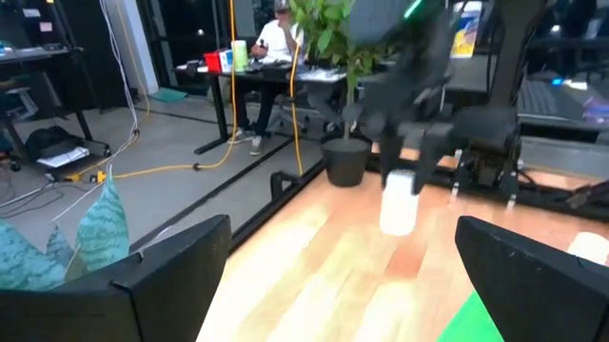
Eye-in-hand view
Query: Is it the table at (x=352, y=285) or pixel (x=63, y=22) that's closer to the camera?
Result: table at (x=352, y=285)
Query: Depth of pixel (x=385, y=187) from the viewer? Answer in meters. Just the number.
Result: 0.380
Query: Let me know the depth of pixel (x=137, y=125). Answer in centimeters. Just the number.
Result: 376.4
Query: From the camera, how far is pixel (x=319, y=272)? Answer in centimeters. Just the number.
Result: 48.9
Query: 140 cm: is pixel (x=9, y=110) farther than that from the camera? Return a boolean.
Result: True
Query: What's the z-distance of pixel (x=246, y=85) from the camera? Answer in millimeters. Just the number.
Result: 2719
